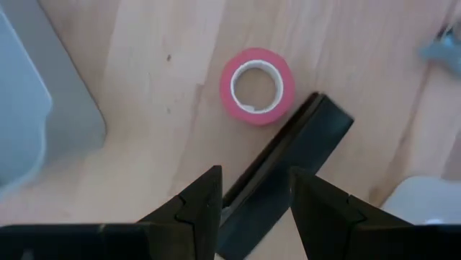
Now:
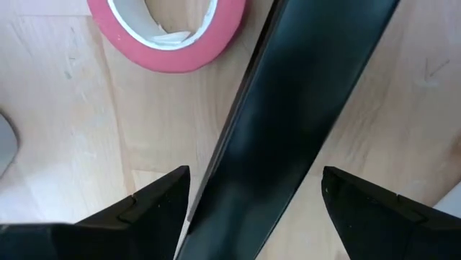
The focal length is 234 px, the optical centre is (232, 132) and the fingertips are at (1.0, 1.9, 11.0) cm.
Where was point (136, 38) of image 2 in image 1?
[236, 102]
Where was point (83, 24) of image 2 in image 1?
[195, 87]
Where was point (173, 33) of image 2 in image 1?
[249, 106]
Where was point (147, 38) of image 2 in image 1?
[240, 104]
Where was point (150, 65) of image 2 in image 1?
[237, 116]
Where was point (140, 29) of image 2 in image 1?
[238, 99]
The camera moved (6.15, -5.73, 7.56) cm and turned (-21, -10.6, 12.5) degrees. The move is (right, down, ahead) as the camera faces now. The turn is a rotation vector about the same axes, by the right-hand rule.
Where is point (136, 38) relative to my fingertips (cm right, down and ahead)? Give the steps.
In image 1: (236, 102)
Lens distortion: small
With the camera's turn undone = (236, 102) rotated by (21, 10.6, -12.5) degrees = (265, -1)
Disparity in x = 265 - 136 = 129 px
Pixels from centre = 265 - 232 = 33 px
Depth = (focal length × move right - pixels from centre × move ahead) / disparity = (234 × 6.15 - 33 × 7.56) / 129 = (1439.1 - 249.48) / 129 = 1189.62 / 129 = 9.2 cm
Right of the camera = (x - centre x) × depth / focal length = (136 - 232) × 9.2 / 234 = -3.8 cm
Down from the camera = (y - centre y) × depth / focal length = (38 - 132) × 9.2 / 234 = -3.7 cm
From the fingertips = (right, down, depth) - fingertips = (-3.8, -3.7, 9.2) - (1.0, 1.9, 11.0) = (-4.8, -5.6, -1.8) cm
Between the fingers? no
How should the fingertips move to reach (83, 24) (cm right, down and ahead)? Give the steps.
In image 1: (195, 87)
Lens distortion: small
With the camera's turn undone = (195, 87) rotated by (21, 10.6, -12.5) degrees = (216, -5)
Disparity in x = 216 - 83 = 133 px
Pixels from centre = 216 - 232 = -16 px
Depth = (focal length × move right - pixels from centre × move ahead) / disparity = (234 × 6.15 - (-16) × 7.56) / 133 = (1439.1 - (-120.96)) / 133 = 1560.06 / 133 = 11.7 cm
Right of the camera ≈ -7.6 cm
Down from the camera ≈ -5.5 cm
From the fingertips = (right, down, depth) - fingertips = (-7.6, -5.5, 11.7) - (1.0, 1.9, 11.0) = (-8.6, -7.4, 0.7) cm
Between the fingers? no
